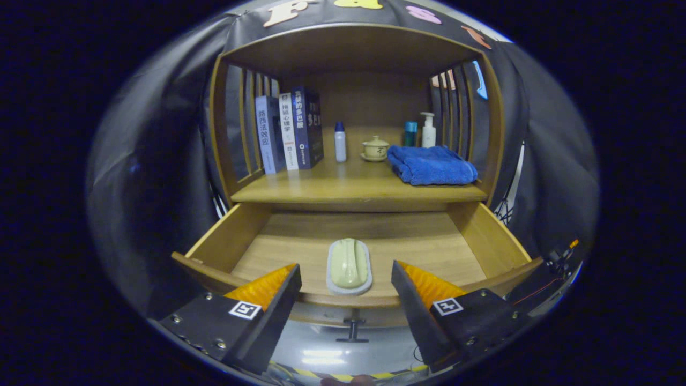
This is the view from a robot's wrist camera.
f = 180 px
The real-world distance between the saucer at (374, 160) and the green sponge brush at (349, 266) is approximately 35.1 cm.
Measured point to point, the teal bottle at (410, 133) and the small white bottle at (340, 142) are 21.5 cm apart.
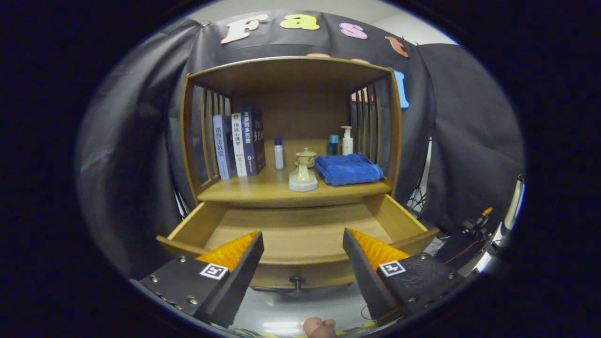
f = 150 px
The real-world distance between the small bottle at (279, 153) and the folded blue towel at (348, 169) is approximately 27.9 cm.
Measured point to point, the lidded pot at (305, 158) and the point at (298, 256) are 38.4 cm apart.
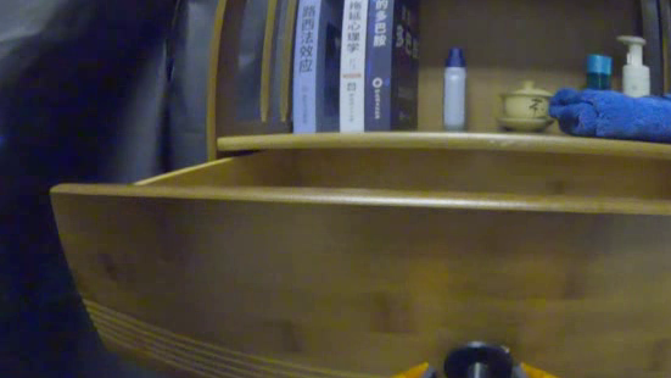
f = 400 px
The real-world distance between the pump bottle at (633, 68) and the drawer at (485, 292) is approximately 54.9 cm.
Measured point to point, the desk at (491, 143) and the small bottle at (453, 92) are 26.7 cm apart.
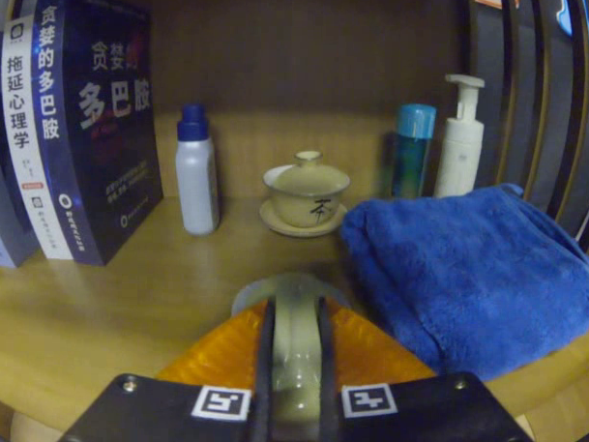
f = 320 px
The real-world distance between the blue towel at (472, 275) and the countertop at (78, 318) is approximately 26.3 cm.
Measured point to point, the point at (331, 148) and the pale cup at (294, 353) are 30.4 cm apart.
